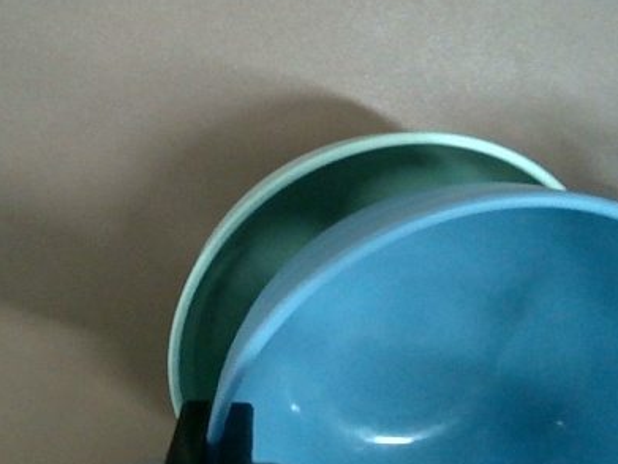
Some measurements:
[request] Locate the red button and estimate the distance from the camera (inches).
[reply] I'd need a view that shows the red button, and this one doesn't.
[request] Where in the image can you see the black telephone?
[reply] I can't tell, because I don't see any black telephone.
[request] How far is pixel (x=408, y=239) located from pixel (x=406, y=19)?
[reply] 3.1 inches
